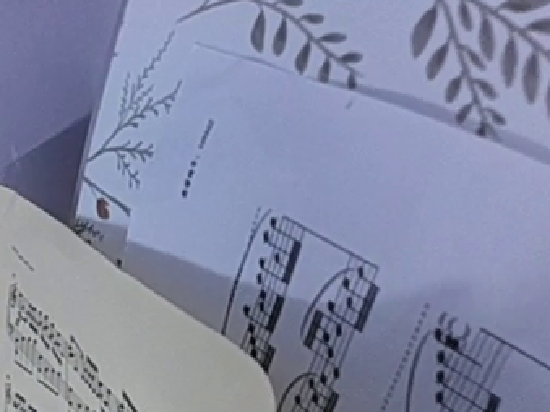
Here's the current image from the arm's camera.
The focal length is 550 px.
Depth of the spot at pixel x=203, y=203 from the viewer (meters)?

about 0.134 meters

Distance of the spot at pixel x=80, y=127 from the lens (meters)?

about 0.249 meters

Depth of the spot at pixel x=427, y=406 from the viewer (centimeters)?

about 9.2 centimeters

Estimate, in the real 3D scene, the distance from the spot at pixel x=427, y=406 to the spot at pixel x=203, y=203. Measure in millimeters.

about 71 millimeters

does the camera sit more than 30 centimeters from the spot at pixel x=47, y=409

no

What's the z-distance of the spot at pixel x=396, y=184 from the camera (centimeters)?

about 10.0 centimeters

